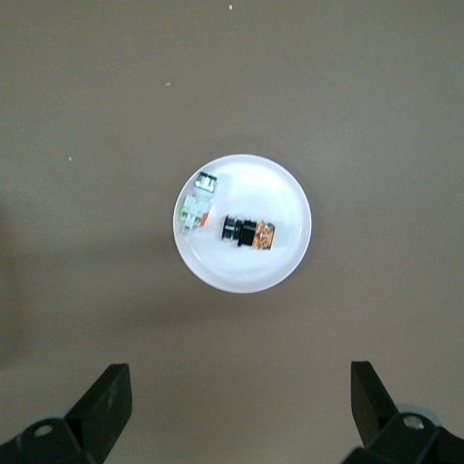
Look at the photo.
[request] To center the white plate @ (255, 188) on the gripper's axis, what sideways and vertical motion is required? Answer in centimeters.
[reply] 0.1cm right, then 8.0cm up
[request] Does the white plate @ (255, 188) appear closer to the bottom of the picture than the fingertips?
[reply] no
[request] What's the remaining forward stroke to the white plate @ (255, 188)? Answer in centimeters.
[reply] 35.7cm
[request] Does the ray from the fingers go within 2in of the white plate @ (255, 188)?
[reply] no
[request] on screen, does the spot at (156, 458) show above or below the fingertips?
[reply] below
